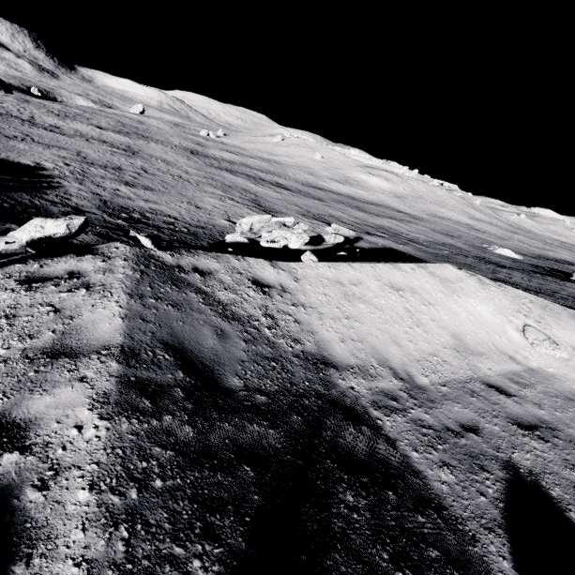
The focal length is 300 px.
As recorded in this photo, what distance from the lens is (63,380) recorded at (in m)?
3.34

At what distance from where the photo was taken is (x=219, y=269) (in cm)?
669

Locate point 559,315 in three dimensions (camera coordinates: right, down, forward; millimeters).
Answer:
(8445, 872, 9403)

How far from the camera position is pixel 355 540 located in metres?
2.89

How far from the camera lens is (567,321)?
30.4ft

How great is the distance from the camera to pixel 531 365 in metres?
8.01

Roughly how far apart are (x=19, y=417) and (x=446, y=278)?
10516 mm

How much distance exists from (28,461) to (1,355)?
193 cm

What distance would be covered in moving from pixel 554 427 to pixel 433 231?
6333cm

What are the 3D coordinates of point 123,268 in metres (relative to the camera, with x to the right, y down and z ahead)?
(-2.94, -0.34, 5.35)

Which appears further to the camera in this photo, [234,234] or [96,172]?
[96,172]

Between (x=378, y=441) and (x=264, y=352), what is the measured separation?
2226 millimetres

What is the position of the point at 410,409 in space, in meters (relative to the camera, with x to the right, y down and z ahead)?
(2.19, 2.17, 5.37)

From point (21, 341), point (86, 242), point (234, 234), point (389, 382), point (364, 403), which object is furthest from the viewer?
point (86, 242)

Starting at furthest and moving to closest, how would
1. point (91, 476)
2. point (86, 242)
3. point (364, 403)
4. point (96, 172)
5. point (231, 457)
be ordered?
point (96, 172) → point (86, 242) → point (364, 403) → point (231, 457) → point (91, 476)

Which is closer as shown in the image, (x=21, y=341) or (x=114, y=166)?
(x=21, y=341)

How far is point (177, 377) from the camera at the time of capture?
384cm

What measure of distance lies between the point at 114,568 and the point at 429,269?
33.1 feet

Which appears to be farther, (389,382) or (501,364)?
(501,364)

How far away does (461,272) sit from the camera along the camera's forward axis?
10.3 m

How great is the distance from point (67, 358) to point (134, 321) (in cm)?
93

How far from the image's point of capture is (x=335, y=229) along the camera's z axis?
1169cm

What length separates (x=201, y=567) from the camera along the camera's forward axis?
2194 millimetres
